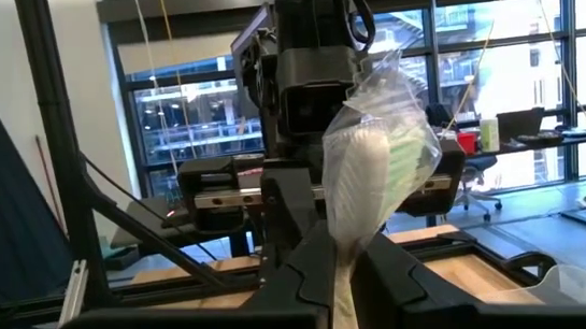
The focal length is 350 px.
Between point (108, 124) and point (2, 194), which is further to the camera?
point (108, 124)

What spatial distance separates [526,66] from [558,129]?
136.4 cm

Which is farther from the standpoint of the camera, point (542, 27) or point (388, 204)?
point (542, 27)

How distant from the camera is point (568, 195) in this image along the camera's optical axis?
346.7cm

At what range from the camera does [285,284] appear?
0.210 feet

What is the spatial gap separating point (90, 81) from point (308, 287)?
3.65 metres

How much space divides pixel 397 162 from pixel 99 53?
12.061 feet

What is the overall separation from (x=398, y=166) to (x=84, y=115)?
362.1 centimetres

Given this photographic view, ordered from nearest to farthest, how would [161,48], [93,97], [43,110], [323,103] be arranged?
[323,103]
[43,110]
[93,97]
[161,48]

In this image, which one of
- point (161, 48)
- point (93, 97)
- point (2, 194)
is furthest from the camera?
point (161, 48)

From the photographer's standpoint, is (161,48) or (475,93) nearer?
(161,48)

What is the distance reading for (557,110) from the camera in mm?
3772

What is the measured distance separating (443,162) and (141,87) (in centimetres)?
370.7

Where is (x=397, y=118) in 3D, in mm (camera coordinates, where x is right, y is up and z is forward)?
(26, 11, 86)

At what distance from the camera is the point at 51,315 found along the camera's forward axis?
0.65 metres

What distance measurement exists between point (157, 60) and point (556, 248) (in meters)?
3.81

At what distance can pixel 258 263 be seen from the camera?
0.77 metres

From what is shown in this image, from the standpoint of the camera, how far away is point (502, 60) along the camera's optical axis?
12.050 ft

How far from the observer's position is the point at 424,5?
3561 millimetres

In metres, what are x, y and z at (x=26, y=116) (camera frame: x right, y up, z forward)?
(-2.298, 0.411, 3.097)

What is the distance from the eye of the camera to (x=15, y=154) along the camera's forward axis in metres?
2.70

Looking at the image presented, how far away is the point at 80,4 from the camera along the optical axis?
3.12 meters

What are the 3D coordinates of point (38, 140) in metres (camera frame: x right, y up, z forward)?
(-2.273, 0.214, 3.197)
